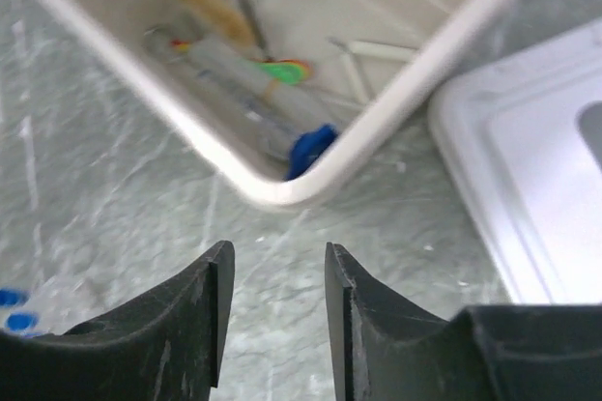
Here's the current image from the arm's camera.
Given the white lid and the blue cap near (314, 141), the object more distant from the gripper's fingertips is the white lid.
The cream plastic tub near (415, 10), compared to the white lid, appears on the left side in the image.
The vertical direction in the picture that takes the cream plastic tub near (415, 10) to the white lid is down.
